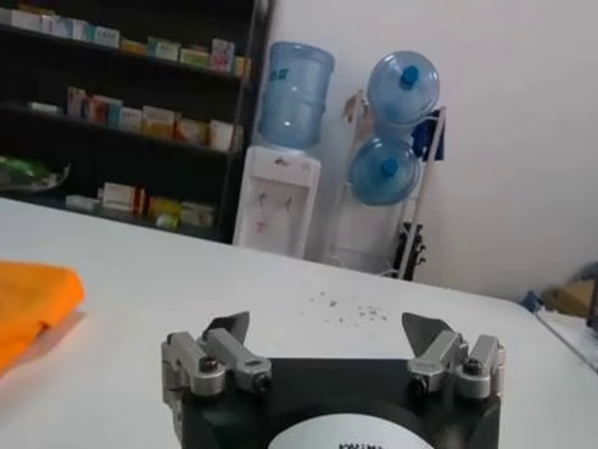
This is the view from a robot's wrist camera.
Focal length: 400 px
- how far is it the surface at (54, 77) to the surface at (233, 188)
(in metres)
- I'd say 0.99 metres.
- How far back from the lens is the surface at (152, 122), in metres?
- I'd say 1.83 metres.
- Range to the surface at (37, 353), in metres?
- Close to 0.34 metres.
